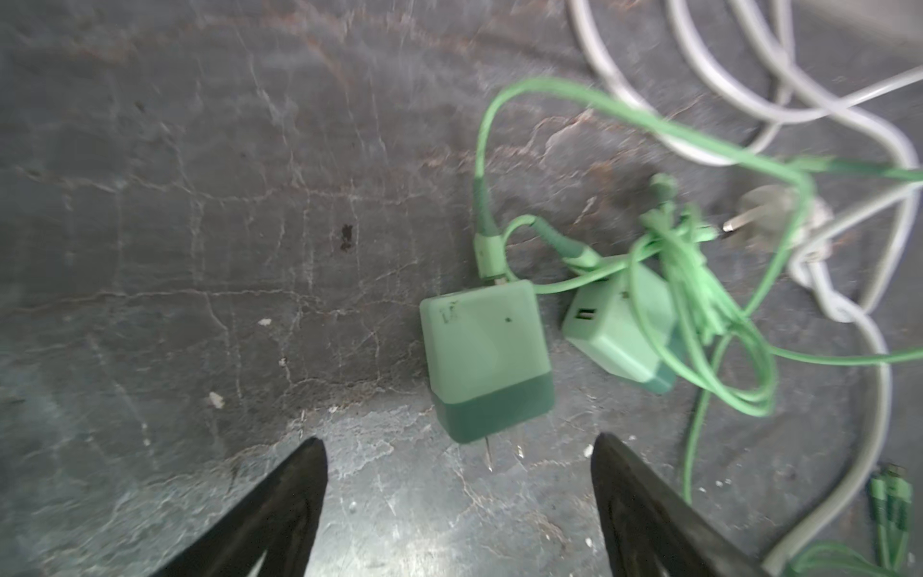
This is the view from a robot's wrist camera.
Q: My fingers vs the plug at [767, 205]: how far apart, left to right? Give it in m.
A: 0.162 m right
Q: What's the approach-axis offset to the plug at [767, 205] from the fingertips? Give it in m.
A: About 0.103 m
Q: Which vertical adjustment, up or down in the camera picture, aims the jaws straight at the plug at [767, 205]?
A: Up
